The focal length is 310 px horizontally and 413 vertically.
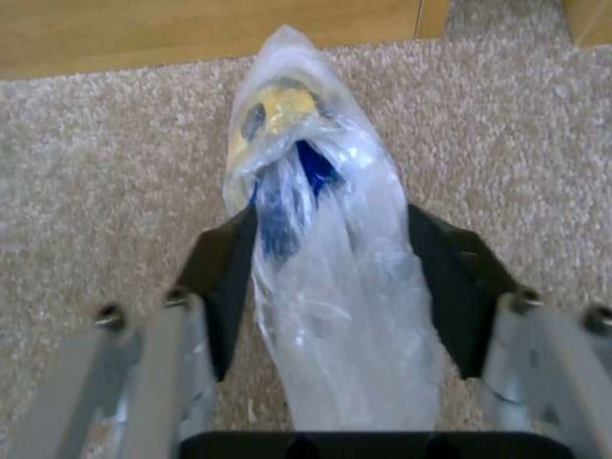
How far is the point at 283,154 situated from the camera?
137 millimetres

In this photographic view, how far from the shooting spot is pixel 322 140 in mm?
133

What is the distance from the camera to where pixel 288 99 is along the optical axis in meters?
0.13

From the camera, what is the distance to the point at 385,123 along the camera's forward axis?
0.28 m
